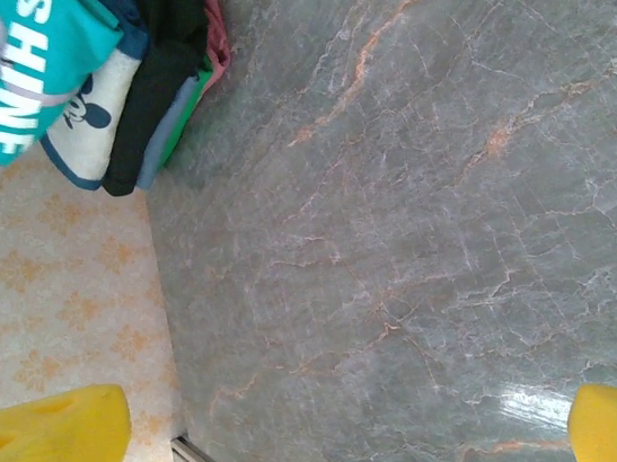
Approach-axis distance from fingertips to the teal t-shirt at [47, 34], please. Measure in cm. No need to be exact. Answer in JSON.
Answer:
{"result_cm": 29}
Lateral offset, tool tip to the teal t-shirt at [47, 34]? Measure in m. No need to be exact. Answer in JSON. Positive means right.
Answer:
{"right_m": -0.22}
